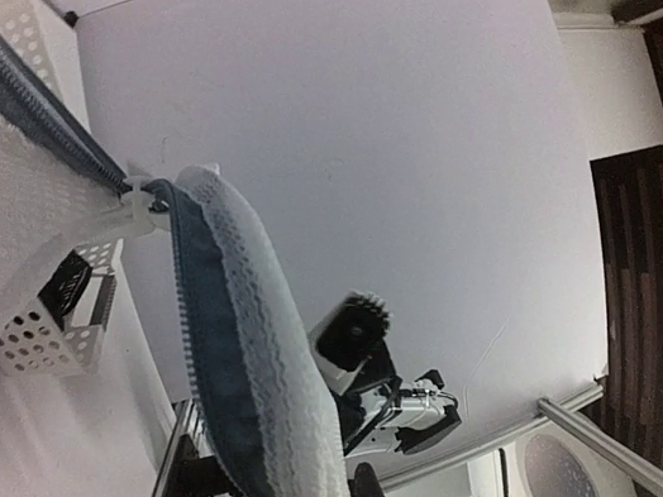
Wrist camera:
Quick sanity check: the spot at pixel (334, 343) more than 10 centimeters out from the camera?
Yes.
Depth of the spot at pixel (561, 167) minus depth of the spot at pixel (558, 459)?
-187.0 centimeters.
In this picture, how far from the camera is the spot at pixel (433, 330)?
80.4 centimeters.
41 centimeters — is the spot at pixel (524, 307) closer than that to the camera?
No.
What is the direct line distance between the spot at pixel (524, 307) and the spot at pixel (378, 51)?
59.0 centimeters.
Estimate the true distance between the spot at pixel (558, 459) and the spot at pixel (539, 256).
276.2 centimeters.
